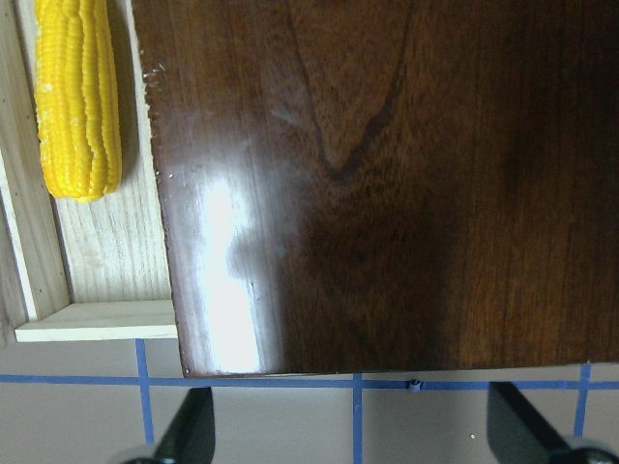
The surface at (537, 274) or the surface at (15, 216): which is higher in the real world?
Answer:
the surface at (537, 274)
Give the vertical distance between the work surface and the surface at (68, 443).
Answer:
0.000 meters
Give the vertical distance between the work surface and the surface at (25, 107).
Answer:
0.127 meters
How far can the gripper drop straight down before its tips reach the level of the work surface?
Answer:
0.307 meters
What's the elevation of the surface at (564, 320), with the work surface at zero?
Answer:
0.211 meters
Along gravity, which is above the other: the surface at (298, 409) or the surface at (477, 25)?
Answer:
the surface at (477, 25)
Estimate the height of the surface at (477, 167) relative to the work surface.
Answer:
0.213 meters
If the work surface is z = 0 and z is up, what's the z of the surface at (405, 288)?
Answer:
0.212 meters
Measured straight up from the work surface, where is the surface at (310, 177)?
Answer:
0.214 meters
